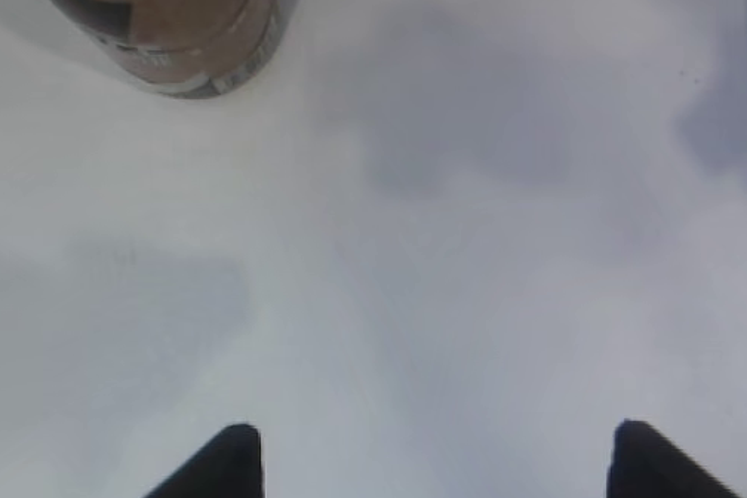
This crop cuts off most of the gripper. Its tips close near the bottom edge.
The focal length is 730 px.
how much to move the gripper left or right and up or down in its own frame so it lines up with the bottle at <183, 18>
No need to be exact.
left 6 cm and up 7 cm

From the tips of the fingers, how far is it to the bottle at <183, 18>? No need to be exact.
13 cm

